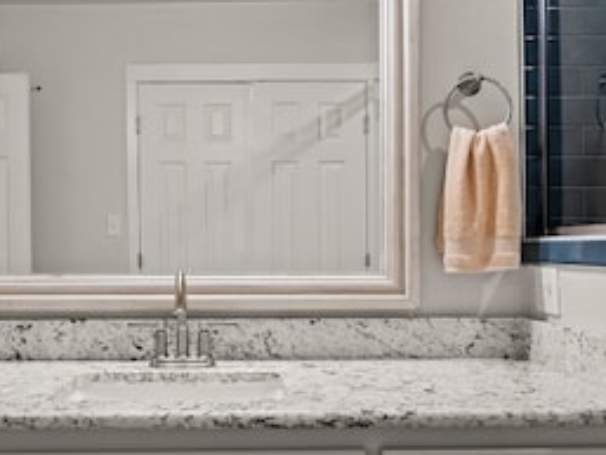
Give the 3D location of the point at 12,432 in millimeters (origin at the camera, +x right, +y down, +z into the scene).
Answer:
(-468, 331, 1421)

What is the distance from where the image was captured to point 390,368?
1969 millimetres

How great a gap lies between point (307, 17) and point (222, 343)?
2.51 feet

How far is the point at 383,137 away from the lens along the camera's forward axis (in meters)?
2.12

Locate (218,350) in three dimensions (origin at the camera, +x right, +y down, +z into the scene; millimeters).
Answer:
(-196, 280, 2063)

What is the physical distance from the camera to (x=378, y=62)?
2130 millimetres

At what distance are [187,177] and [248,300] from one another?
31 cm

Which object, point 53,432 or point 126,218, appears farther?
point 126,218

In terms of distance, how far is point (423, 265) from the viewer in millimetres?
2148

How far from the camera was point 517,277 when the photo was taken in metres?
2.17

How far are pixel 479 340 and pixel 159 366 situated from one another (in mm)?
738

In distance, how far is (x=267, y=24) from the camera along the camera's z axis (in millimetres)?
2092

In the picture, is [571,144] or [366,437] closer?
[366,437]

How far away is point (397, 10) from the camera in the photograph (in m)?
2.12

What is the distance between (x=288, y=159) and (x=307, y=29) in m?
0.30

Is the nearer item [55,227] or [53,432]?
[53,432]

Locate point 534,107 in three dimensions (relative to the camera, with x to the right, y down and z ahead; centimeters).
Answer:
(53, -28, 218)

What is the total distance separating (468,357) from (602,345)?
44cm

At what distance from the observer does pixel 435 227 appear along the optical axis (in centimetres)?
215

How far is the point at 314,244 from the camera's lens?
211 cm

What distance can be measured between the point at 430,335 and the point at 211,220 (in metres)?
0.57
